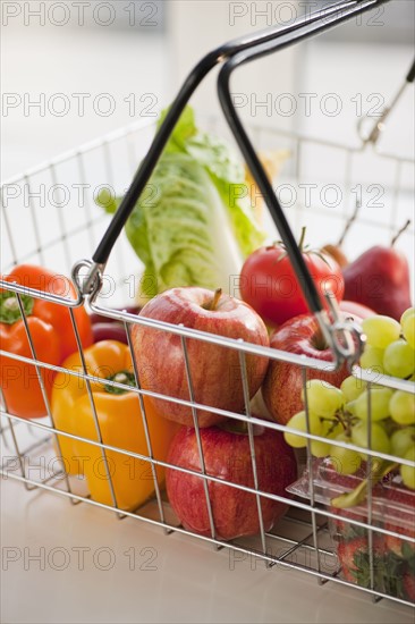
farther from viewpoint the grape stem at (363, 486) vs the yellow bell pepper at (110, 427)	yellow bell pepper
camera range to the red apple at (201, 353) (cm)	78.5
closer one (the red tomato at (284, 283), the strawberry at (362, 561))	strawberry
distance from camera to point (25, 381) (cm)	88.8
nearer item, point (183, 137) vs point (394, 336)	point (394, 336)
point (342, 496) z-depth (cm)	73.8
